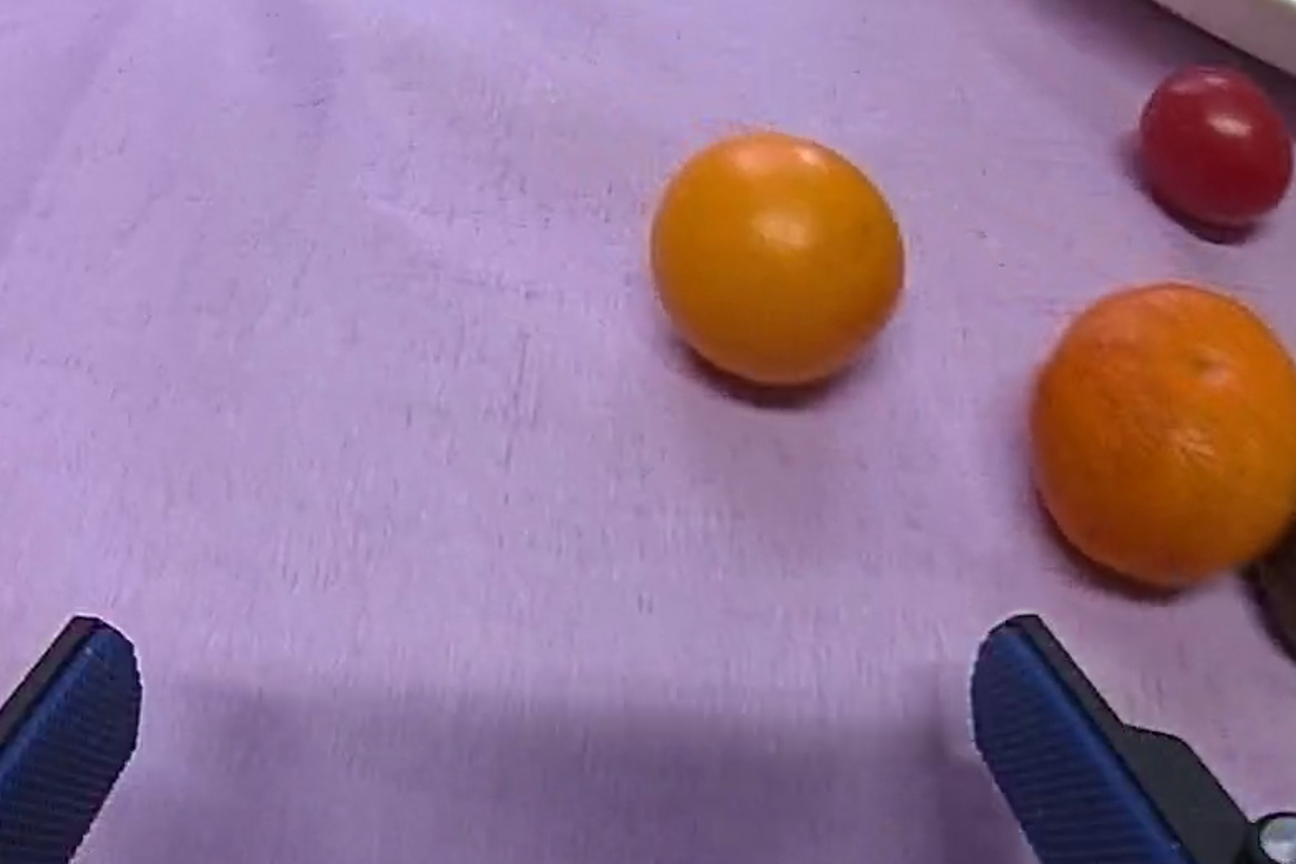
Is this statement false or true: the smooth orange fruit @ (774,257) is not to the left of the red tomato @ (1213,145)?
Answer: false
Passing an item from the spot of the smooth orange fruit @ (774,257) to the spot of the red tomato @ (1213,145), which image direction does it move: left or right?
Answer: right
